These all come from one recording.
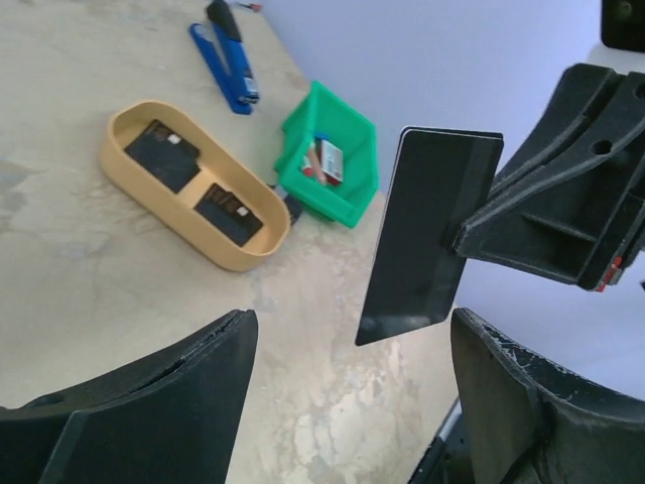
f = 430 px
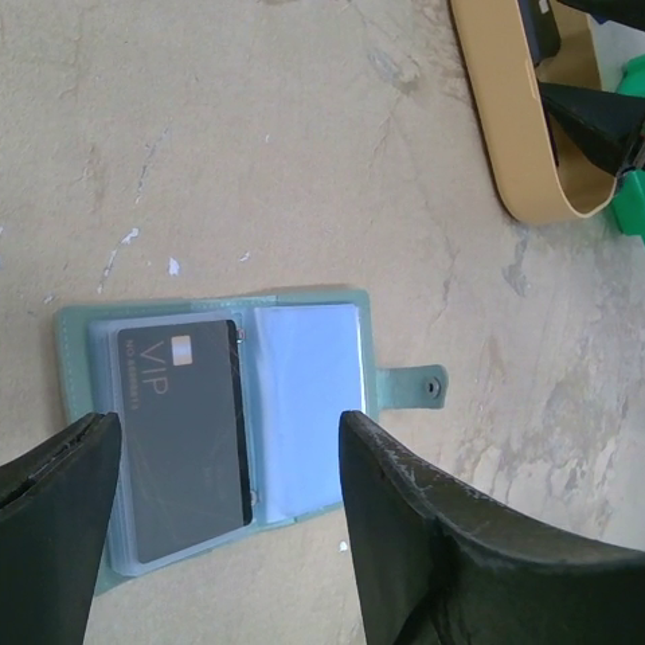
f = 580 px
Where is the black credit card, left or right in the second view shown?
left

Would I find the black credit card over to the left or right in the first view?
right

